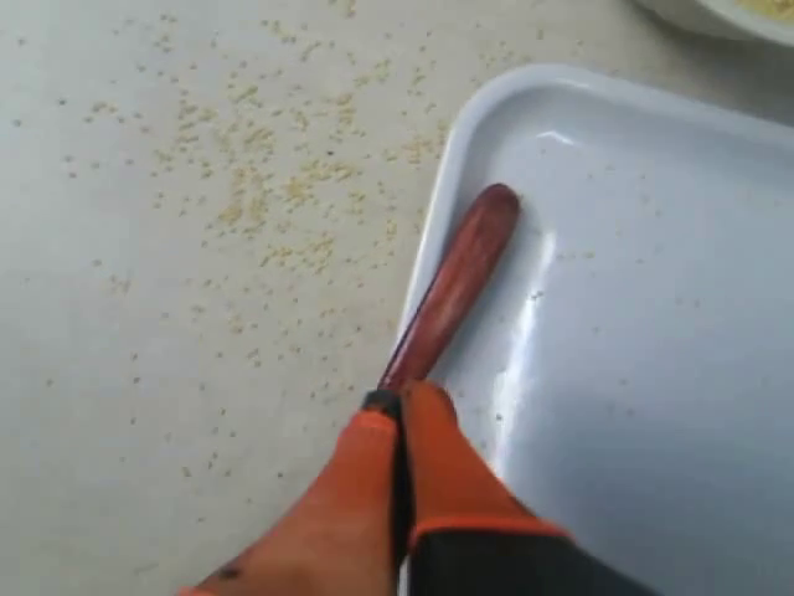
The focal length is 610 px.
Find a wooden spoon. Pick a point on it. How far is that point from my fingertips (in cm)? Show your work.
Where the fingertips would meet: pixel (403, 444), depth ≈ 12.0 cm
Wooden spoon: pixel (484, 235), depth ≈ 17.8 cm
Ahead = object depth - fingertip depth = 17.8 - 12.0 = 5.8 cm
Right of the fingertips ≈ 2.4 cm
Down from the fingertips ≈ -4.5 cm
Straight-line distance = sqrt(ahead^2 + right^2 + down^2) = sqrt(5.8^2 + 2.4^2 + (-4.5)^2) = 7.7 cm
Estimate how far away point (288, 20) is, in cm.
18.2
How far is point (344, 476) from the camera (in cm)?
8.5
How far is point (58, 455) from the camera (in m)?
0.178
